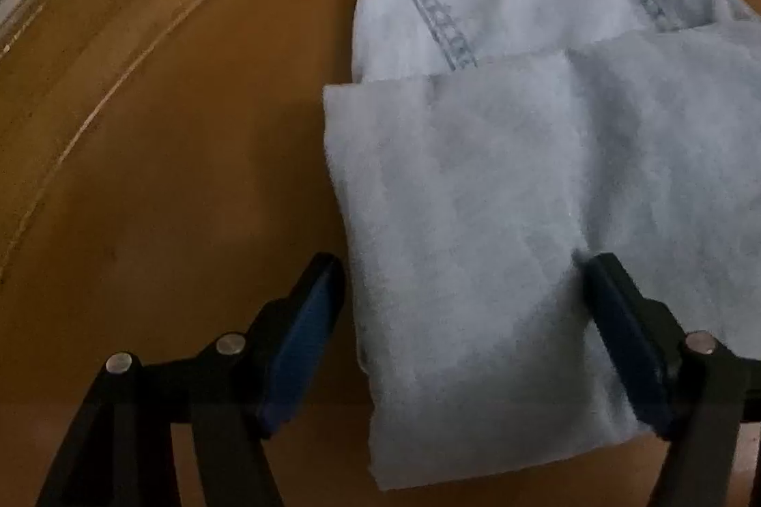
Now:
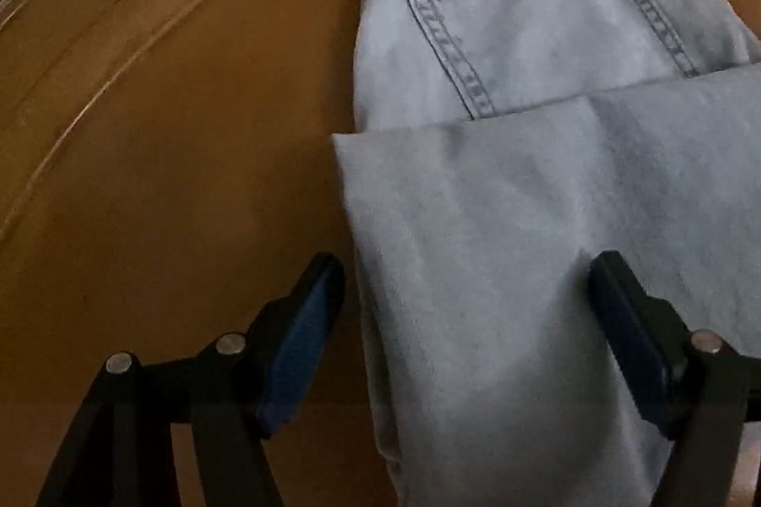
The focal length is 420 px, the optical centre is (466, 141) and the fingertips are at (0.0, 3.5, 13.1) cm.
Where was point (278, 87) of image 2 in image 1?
[285, 59]
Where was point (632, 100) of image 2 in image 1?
[605, 50]
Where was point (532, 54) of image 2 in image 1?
[516, 17]
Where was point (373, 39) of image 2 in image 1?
[370, 9]
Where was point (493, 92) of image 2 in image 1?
[477, 50]
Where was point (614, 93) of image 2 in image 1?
[591, 46]
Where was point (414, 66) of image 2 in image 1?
[406, 30]
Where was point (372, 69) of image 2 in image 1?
[368, 35]
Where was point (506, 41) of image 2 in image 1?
[493, 7]
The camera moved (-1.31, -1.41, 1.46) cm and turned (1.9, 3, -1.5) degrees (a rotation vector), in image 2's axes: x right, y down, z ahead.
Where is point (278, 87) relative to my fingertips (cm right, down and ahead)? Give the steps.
In image 1: (285, 59)
Lens distortion: too large to triangulate
Depth ≈ 18.4 cm
Right of the camera ≈ -8.9 cm
Down from the camera ≈ -2.6 cm
From the fingertips = (right, down, depth) − fingertips = (-8.9, -2.6, 18.4) − (0.0, 3.5, 13.1) = (-8.9, -6.1, 5.3) cm
Is that point where the fingertips would close? no
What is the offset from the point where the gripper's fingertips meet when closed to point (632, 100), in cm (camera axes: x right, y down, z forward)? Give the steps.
In image 1: (605, 50)
Lens distortion: small
With the camera's turn undone = (605, 50) rotated by (-1.9, -3, 1.5) degrees = (582, 69)
Disparity in x = 582 − 632 = -50 px
Pixels from centre = 582 − 466 = 116 px
Depth = (focal length × move right − pixels from centre × move ahead) / disparity = (420 × (-1.31) − 116 × 1.46) / (-50) = (-550.2 − 169.36) / (-50) = -719.56 / (-50) = 14.4 cm
Right of the camera ≈ 6.0 cm
Down from the camera ≈ -1.5 cm
From the fingertips = (right, down, depth) − fingertips = (6.0, -1.5, 14.4) − (0.0, 3.5, 13.1) = (6.0, -5.0, 1.3) cm
Is that point where the fingertips would close? no
